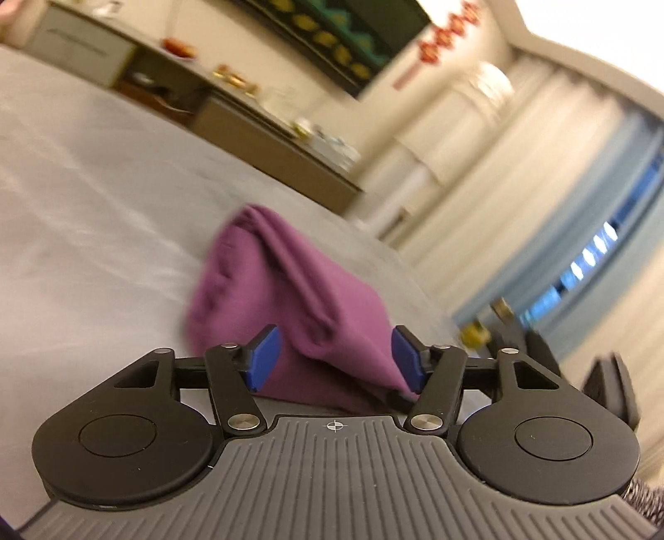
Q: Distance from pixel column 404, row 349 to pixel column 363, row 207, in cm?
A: My estimate is 217.6 centimeters.
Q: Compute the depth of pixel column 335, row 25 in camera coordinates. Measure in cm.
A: Estimated at 147.6 centimeters.
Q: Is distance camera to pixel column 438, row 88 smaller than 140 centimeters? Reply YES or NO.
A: NO
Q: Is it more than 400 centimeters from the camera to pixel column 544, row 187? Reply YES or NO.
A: NO
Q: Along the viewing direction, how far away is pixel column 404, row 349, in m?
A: Roughly 0.117 meters from the viewpoint.
